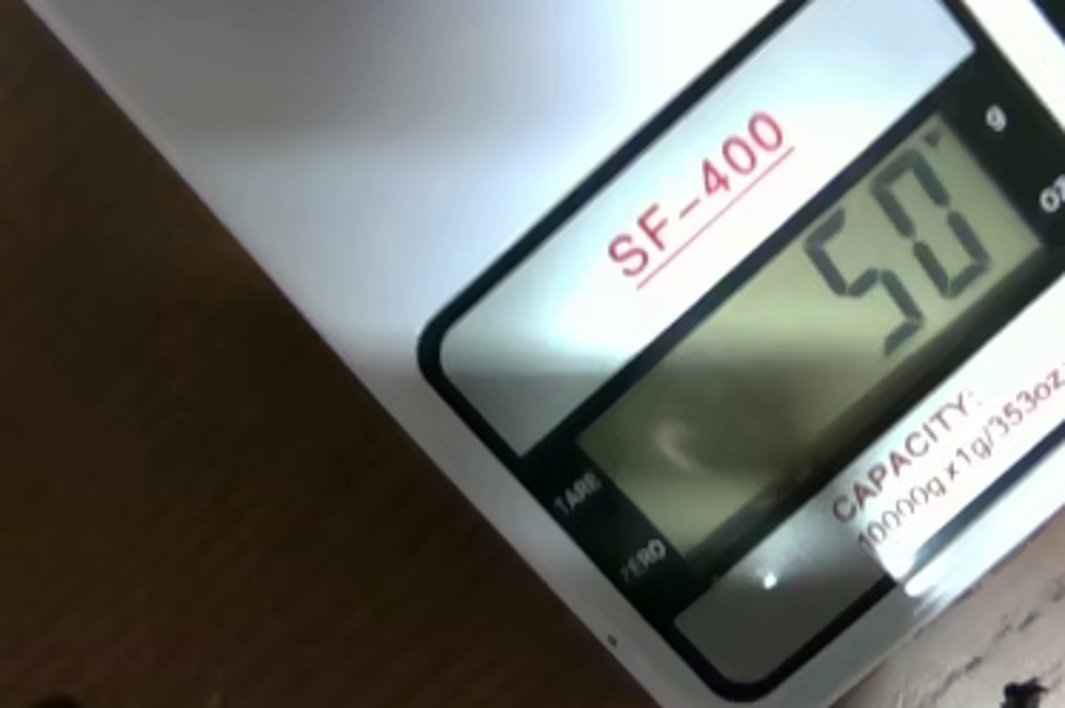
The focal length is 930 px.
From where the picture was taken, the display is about 4.0 inches away.
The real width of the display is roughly 0.8 inches.
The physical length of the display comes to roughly 2.0 inches.
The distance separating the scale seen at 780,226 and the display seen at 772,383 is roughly 0.7 inches.
